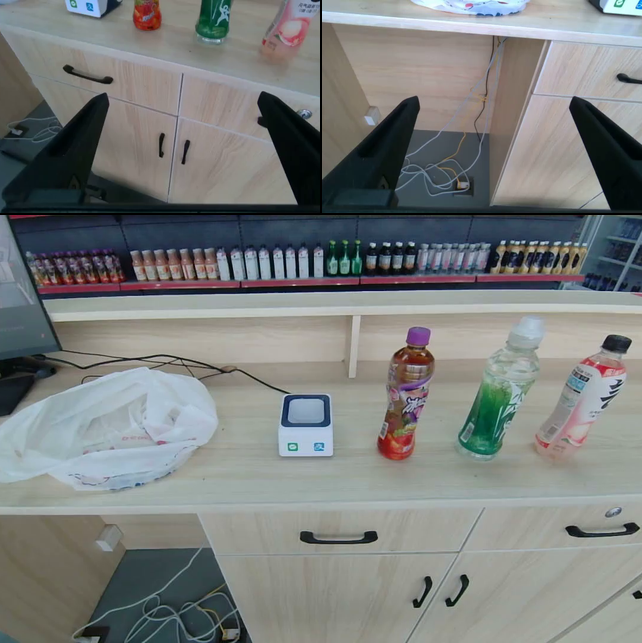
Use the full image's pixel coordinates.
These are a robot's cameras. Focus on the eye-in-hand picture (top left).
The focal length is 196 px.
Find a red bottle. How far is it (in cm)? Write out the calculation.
Position in the image: (146, 14)
Edges: (133, 15), (161, 15)
Size in the image = 161 - 133 = 28 px
Actual size ≈ 6.2 cm
Depth = focal length · actual size / size in the image = 196 · 6.2 / 28 = 43.4 cm
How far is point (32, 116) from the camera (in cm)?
147.5
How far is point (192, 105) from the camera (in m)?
0.42
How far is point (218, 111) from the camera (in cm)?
41.6
